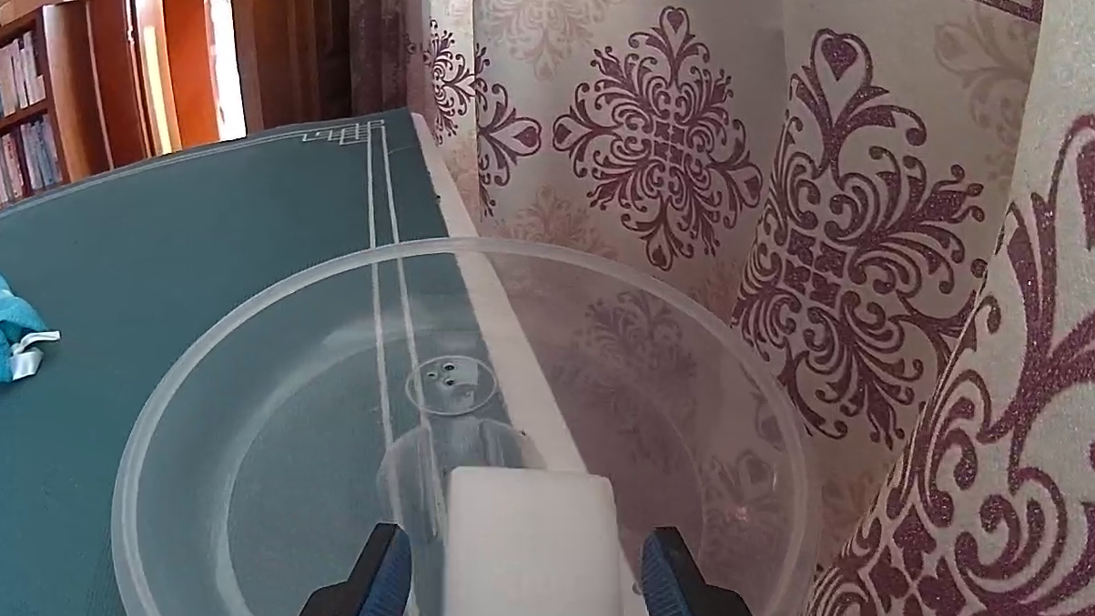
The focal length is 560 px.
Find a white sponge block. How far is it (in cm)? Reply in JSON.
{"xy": [533, 564], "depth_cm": 13.5}
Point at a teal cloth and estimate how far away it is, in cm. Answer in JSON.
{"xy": [155, 244], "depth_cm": 33.6}
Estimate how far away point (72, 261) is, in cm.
32.7
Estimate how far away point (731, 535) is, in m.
0.163
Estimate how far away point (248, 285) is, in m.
0.290
